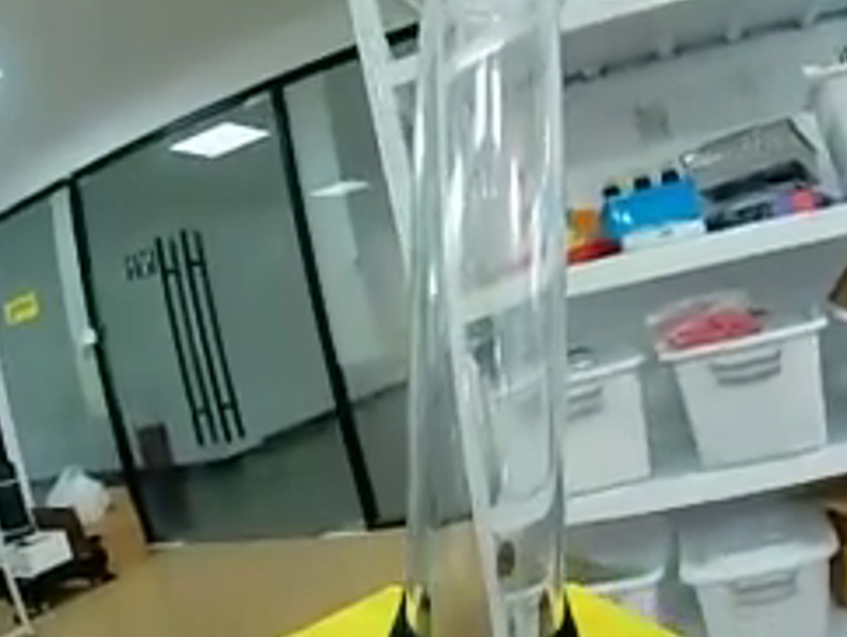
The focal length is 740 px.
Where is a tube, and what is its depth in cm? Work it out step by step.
Position in the image: (491, 138)
Edge pixels: (411, 529), (561, 531)
Apparent size = √((561 − 411)² + (531 − 529)²) = 150 px
Physical size ≈ 2.0 cm
Distance from the camera = focal length × physical size ÷ apparent size = 740 × 2.0 ÷ 150 = 9.9 cm
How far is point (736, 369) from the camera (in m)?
1.224
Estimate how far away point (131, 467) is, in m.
3.830
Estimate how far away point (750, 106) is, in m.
1.675
